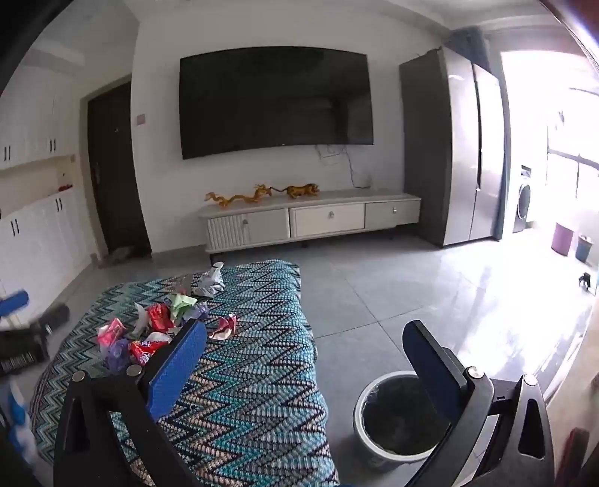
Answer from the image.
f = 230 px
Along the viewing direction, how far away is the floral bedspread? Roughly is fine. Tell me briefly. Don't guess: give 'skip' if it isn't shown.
skip
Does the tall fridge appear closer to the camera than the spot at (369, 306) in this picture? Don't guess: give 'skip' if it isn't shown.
Nope.
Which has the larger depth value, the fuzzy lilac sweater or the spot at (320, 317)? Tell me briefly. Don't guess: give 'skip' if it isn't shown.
skip
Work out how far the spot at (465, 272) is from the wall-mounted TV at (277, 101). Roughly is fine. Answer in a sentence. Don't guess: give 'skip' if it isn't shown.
The vector from the spot at (465, 272) to the wall-mounted TV at (277, 101) has a length of 1.9 m.
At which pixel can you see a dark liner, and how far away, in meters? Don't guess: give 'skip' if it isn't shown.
(397, 416), 0.5 m
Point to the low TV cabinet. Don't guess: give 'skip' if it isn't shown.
(311, 221)
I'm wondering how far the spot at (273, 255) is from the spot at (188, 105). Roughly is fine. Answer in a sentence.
The spot at (188, 105) and the spot at (273, 255) are 1.3 m apart.
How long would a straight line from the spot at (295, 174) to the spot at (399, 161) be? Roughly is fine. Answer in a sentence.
The segment joining the spot at (295, 174) and the spot at (399, 161) has a length of 1.0 m.
